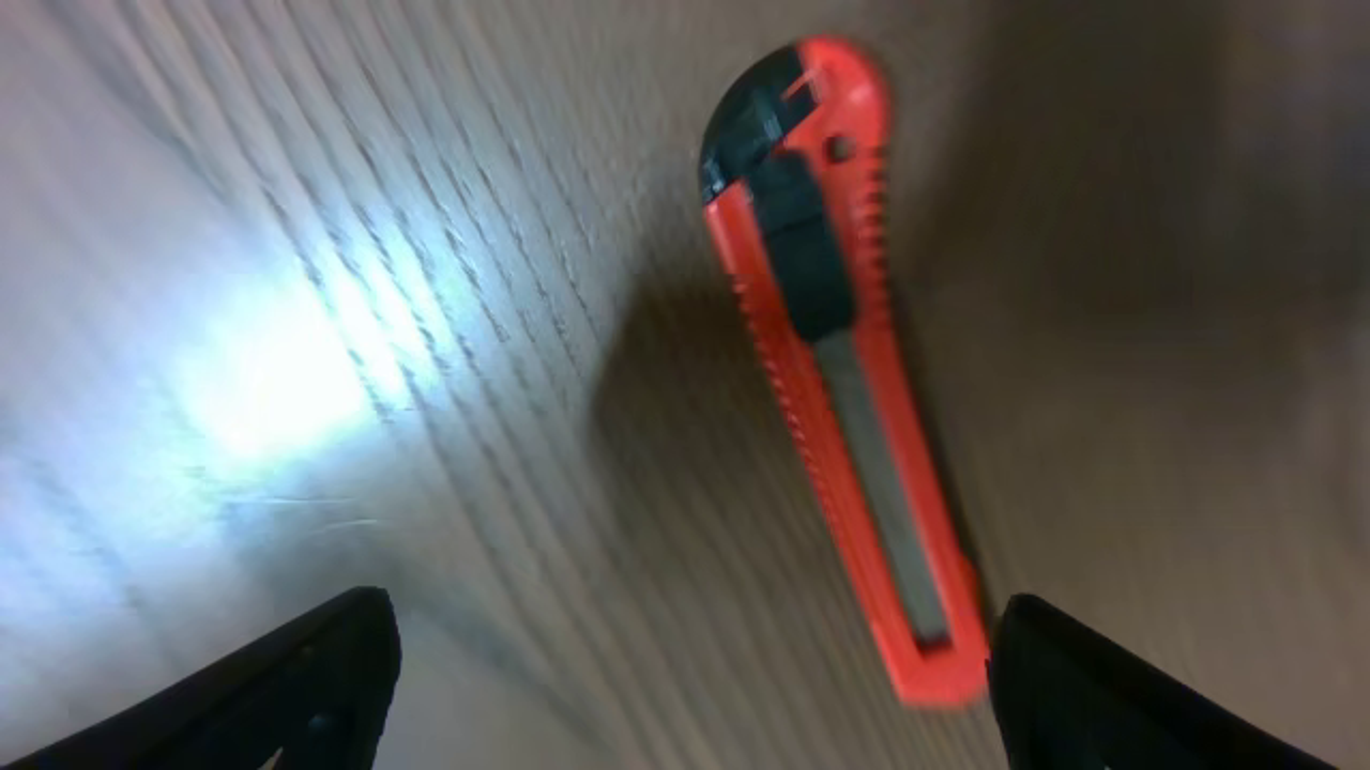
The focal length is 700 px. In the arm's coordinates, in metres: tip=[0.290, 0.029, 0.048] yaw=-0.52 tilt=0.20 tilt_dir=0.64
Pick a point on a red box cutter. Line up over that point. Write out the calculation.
Red box cutter: at (793, 157)
Where the gripper would land: (664, 466)
Offset right in the picture ≈ 0.023 m
Offset up in the picture ≈ 0.065 m
Picture right, in the arm's axes = (cos(yaw), sin(yaw)) = (cos(-0.52), sin(-0.52)) = (0.868, -0.497)
Picture up, in the arm's axes = (-sin(yaw), cos(yaw)) = (0.497, 0.868)
Move = offset right × picture right + offset up × picture up = 0.023 × (0.868, -0.497) + 0.065 × (0.497, 0.868) = (0.052, 0.045) m
New position = tip + move = (0.290, 0.029) + (0.052, 0.045) = (0.342, 0.074) m
Length of the move = √(0.052² + 0.045²) = 0.069 m
Lined up already (within 0.02 m)? 0.069 ≥ 0.02, so no
